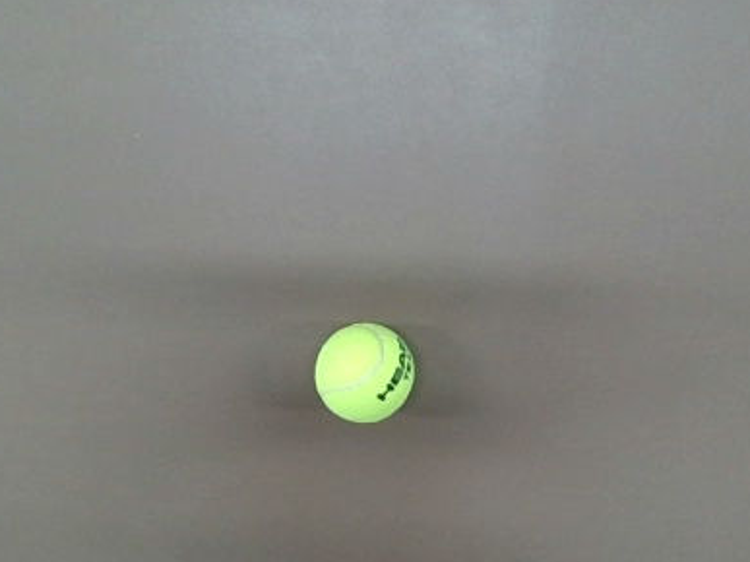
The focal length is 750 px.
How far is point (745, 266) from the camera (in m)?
0.511
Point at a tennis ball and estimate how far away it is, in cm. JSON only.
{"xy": [365, 365], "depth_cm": 46.7}
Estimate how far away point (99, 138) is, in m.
0.501
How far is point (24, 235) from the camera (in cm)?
51.8
